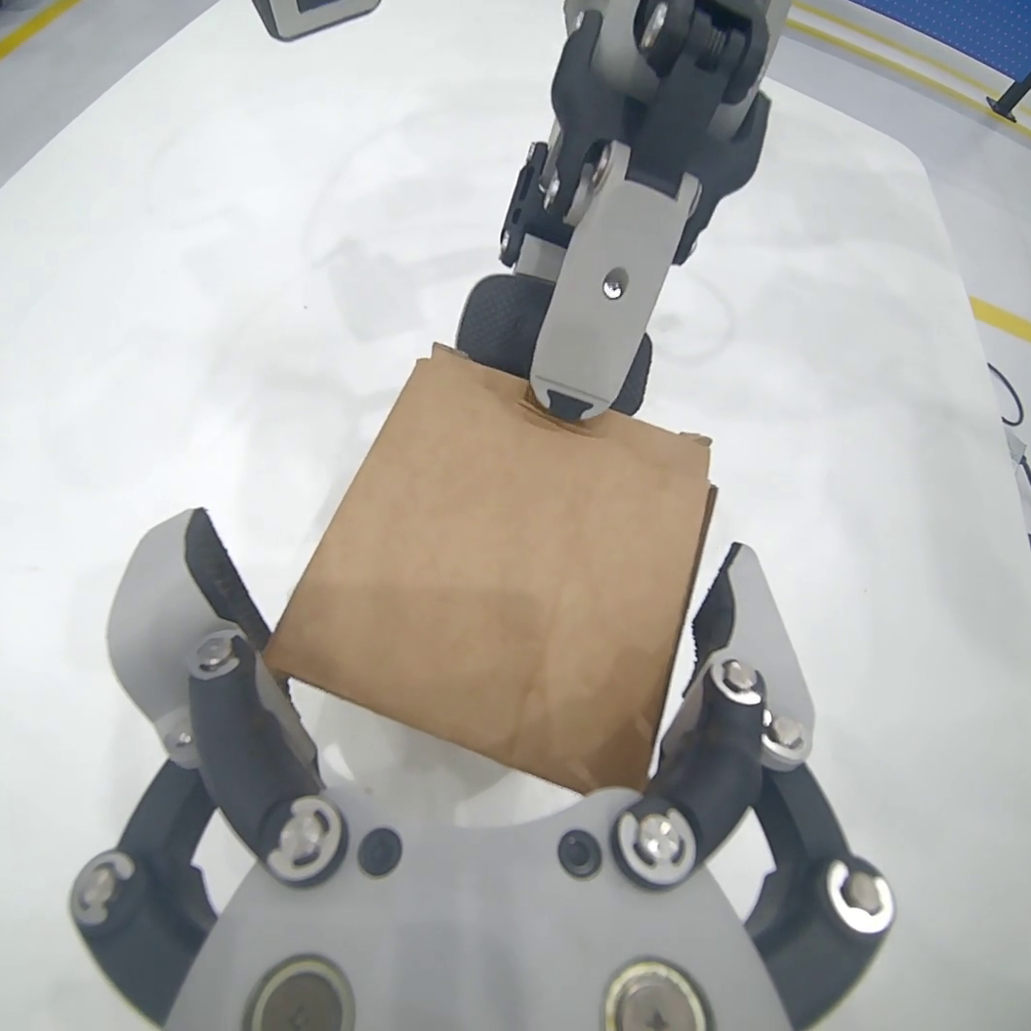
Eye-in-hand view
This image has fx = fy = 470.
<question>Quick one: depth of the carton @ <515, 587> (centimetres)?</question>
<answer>9.9 centimetres.</answer>
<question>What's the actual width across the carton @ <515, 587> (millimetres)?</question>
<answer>I'd estimate 80 millimetres.</answer>
